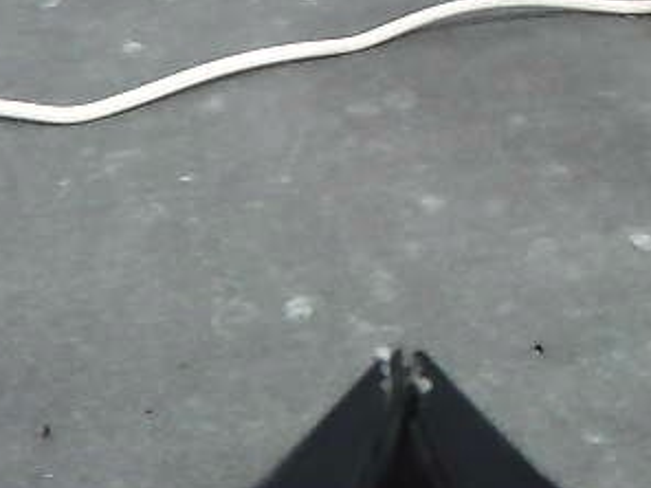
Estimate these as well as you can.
Query: Say the depth of the spot at column 113, row 447. [inches]
Result: Looks like 11.5 inches.
Query: From the camera, how far is the spot at column 394, row 196 in inches?
Result: It's about 15.1 inches away.
Query: At what distance from the camera does the spot at column 533, row 168 appear in inches?
Result: Its depth is about 15.5 inches.
